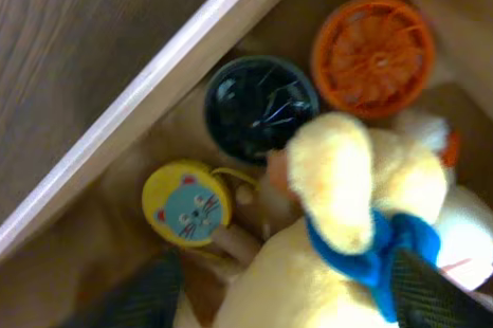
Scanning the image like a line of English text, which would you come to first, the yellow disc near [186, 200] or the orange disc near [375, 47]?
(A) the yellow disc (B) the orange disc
(A)
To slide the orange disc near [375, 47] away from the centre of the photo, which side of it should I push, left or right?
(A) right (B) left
(B)
